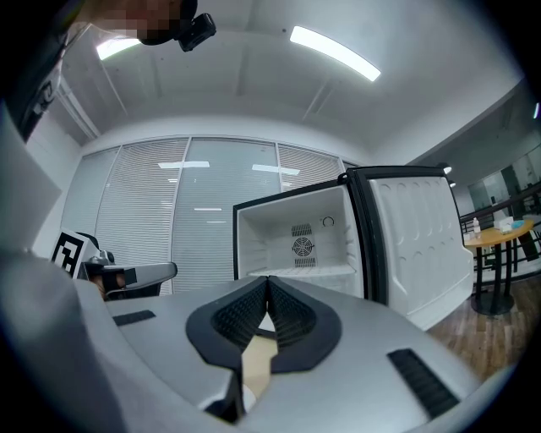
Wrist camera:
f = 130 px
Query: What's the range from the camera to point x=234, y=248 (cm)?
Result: 44.8 centimeters
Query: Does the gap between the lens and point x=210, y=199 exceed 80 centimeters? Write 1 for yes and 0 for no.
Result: 1
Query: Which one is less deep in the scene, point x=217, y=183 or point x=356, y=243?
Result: point x=356, y=243
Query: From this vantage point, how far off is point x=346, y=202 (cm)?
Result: 32.6 centimeters
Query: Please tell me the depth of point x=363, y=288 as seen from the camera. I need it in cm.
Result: 25.1 centimeters
